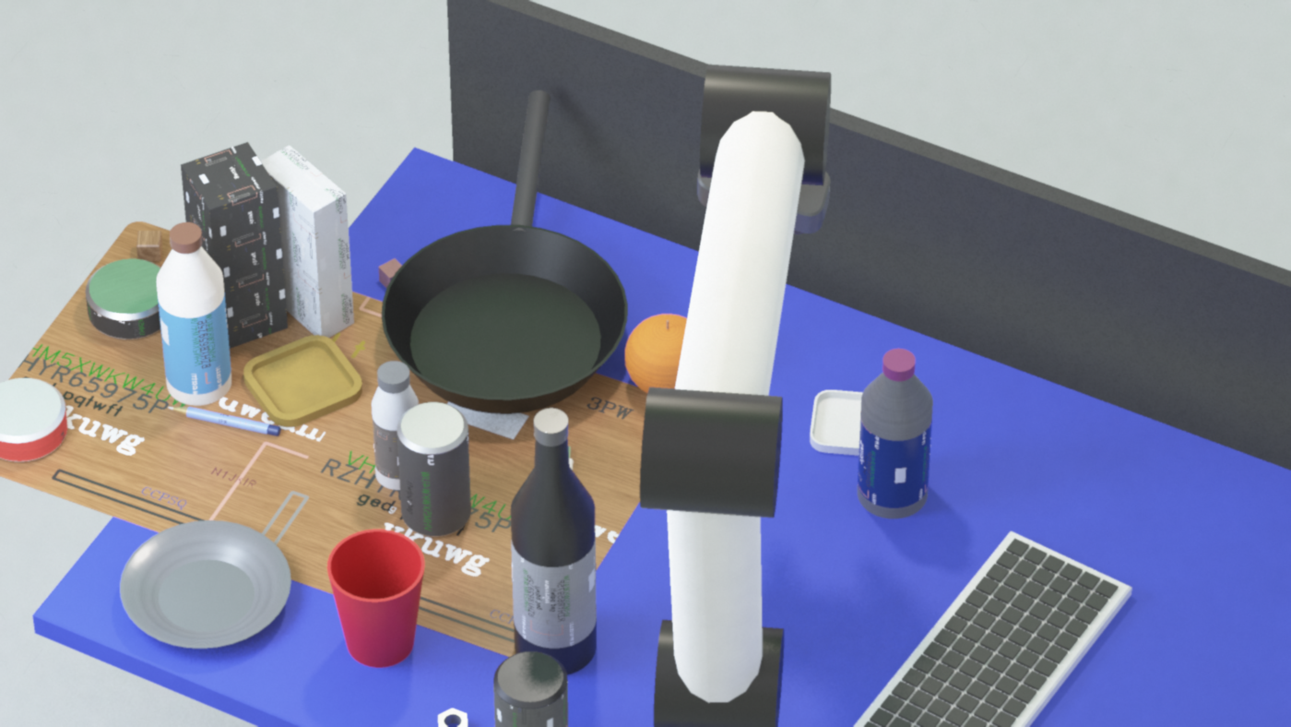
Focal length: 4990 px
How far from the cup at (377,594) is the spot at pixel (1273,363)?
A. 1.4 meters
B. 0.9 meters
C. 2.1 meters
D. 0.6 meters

B.

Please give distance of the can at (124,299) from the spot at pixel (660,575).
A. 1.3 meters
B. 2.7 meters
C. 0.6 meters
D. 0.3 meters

C.

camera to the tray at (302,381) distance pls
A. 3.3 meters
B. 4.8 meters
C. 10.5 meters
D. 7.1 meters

B.

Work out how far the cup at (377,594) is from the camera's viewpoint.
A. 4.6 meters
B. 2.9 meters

A.

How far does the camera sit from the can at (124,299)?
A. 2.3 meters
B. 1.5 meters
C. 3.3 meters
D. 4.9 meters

D.

